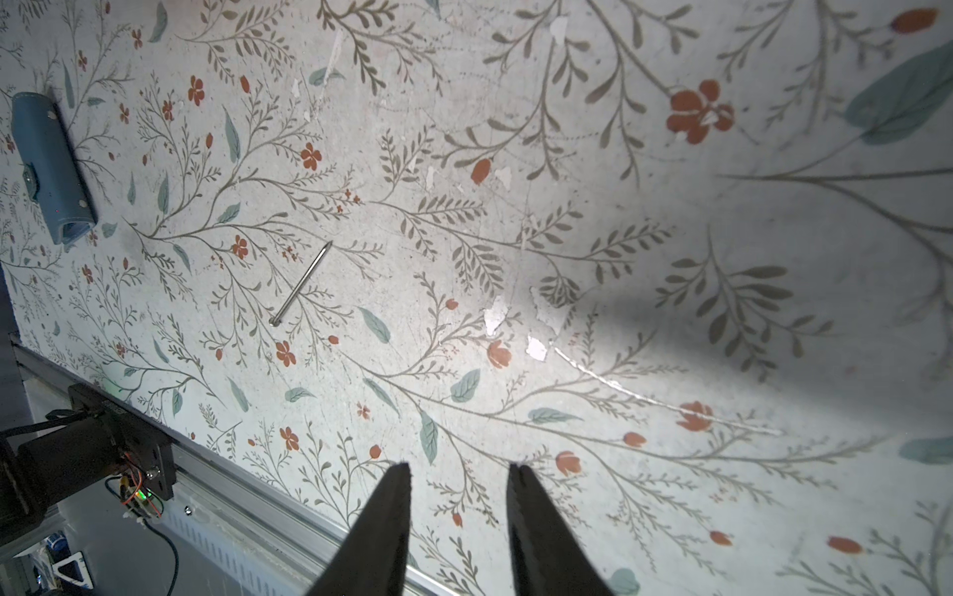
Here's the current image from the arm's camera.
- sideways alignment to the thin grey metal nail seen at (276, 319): 12.8 cm left
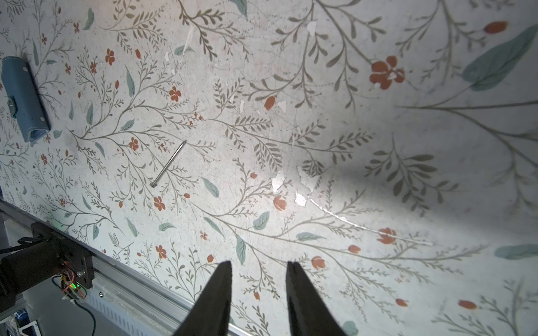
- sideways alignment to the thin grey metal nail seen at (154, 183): 13.1 cm left
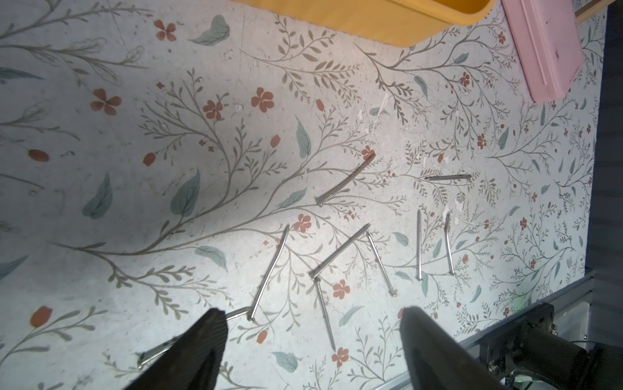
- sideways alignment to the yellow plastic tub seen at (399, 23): 6.5 cm right
